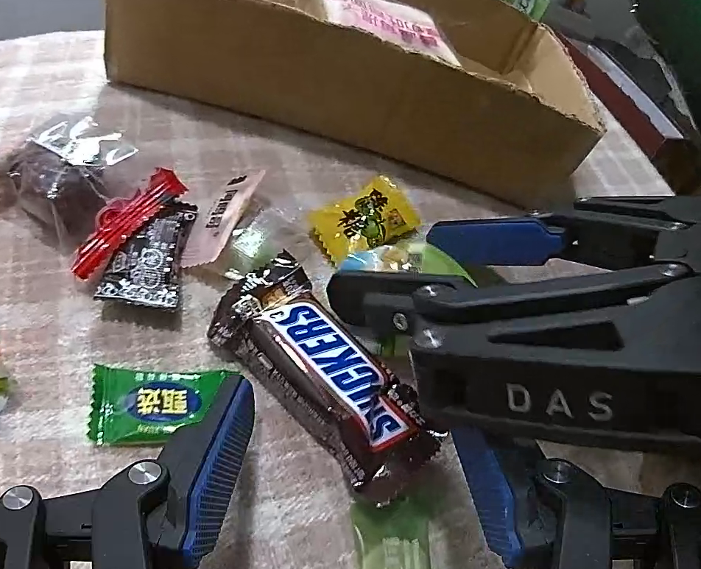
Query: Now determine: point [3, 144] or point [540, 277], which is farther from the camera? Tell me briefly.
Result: From the camera's viewpoint, the farther of point [3, 144] and point [540, 277] is point [540, 277].
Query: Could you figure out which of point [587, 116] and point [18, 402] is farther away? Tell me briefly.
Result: Depth comparison of point [587, 116] and point [18, 402]: the farther is point [587, 116].
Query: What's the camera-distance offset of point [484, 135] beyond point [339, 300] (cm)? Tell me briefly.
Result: The range offset of point [484, 135] beyond point [339, 300] is 4.6 cm.
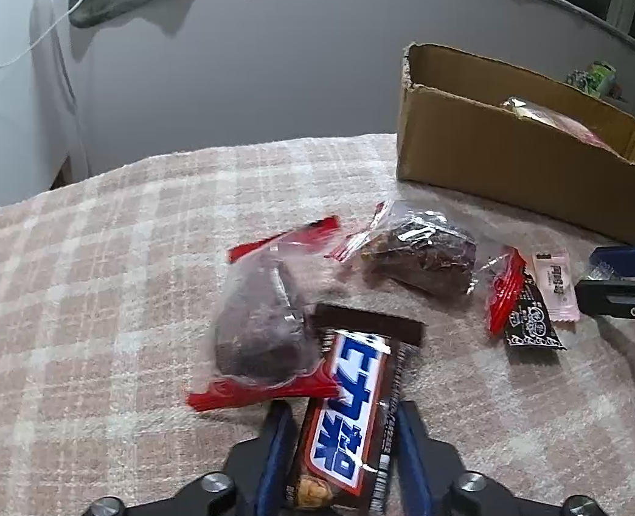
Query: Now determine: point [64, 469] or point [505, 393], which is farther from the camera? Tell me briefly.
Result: From the camera's viewpoint, the farther of point [64, 469] and point [505, 393] is point [505, 393].
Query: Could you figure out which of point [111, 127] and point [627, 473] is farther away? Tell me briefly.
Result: Depth comparison of point [111, 127] and point [627, 473]: the farther is point [111, 127].
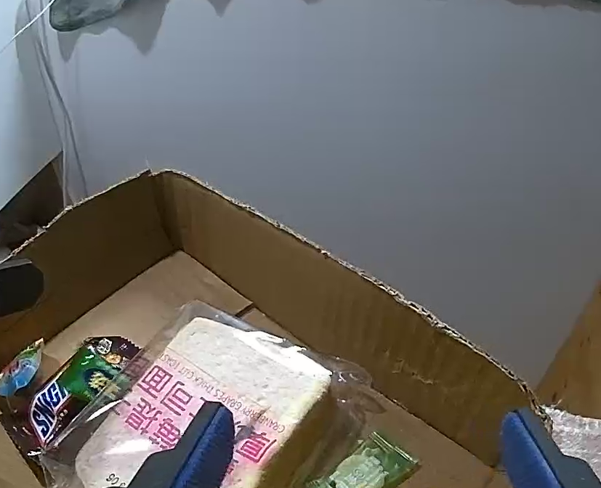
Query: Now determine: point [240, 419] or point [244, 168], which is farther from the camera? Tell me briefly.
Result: From the camera's viewpoint, the farther of point [240, 419] and point [244, 168] is point [244, 168].
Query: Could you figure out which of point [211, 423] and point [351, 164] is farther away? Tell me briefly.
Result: Depth comparison of point [211, 423] and point [351, 164]: the farther is point [351, 164].
